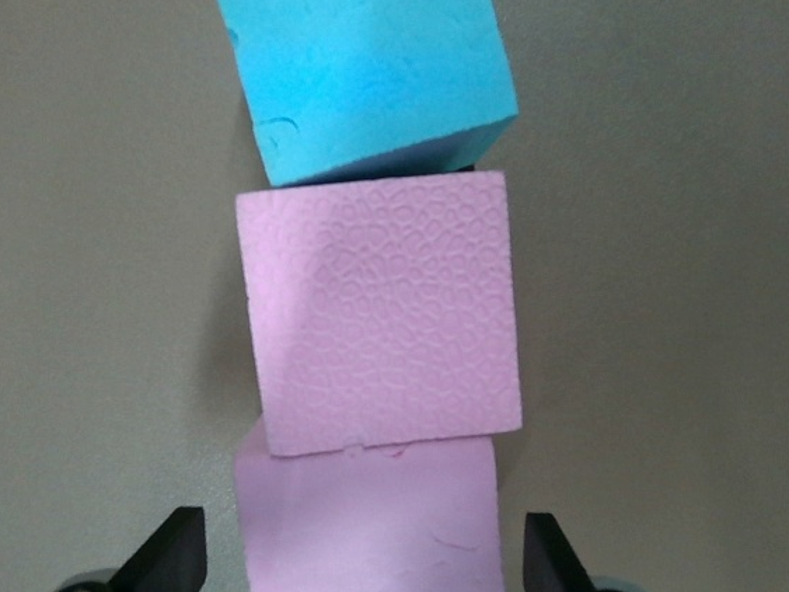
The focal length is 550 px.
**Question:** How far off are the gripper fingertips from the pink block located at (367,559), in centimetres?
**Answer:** 3.3 cm

